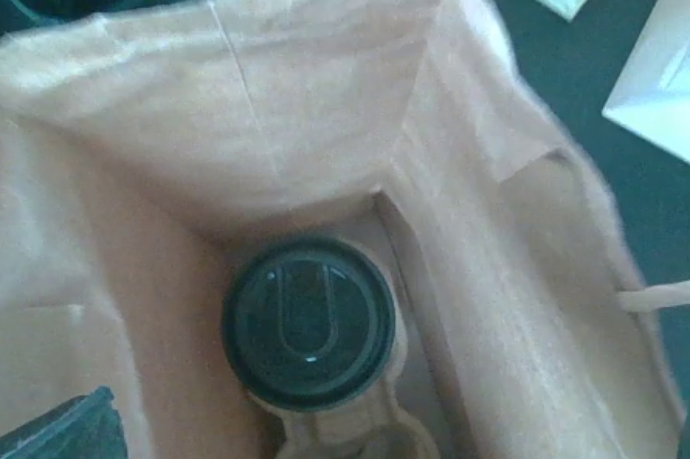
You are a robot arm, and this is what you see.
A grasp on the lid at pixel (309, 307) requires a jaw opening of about 3.4 in.
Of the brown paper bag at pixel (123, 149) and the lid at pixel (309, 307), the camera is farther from the lid.
